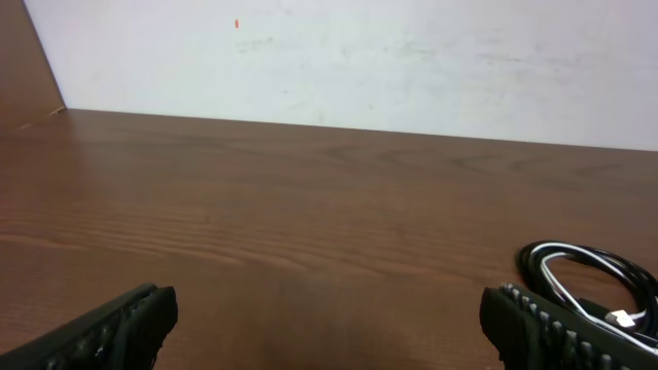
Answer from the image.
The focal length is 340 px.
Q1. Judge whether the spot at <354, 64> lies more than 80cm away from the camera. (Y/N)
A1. N

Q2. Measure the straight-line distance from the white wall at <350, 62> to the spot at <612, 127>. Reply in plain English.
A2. The direct distance between the white wall at <350, 62> and the spot at <612, 127> works out to 47.4cm.

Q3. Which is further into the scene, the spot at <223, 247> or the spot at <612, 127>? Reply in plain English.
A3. Comparing the spot at <612, 127> and the spot at <223, 247>, the more distant object is the spot at <612, 127>.

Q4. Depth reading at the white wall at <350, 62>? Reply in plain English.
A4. In camera coordinates, the white wall at <350, 62> has a depth of 55.2cm.

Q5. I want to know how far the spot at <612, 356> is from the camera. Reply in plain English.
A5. The range from the camera to the spot at <612, 356> is 5.8cm.

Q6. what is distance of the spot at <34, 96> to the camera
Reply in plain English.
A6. From the viewpoint of this photo, the spot at <34, 96> is 56.8cm away.

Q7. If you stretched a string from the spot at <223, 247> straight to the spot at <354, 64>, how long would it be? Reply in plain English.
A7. The vector from the spot at <223, 247> to the spot at <354, 64> has a length of 36.9cm.

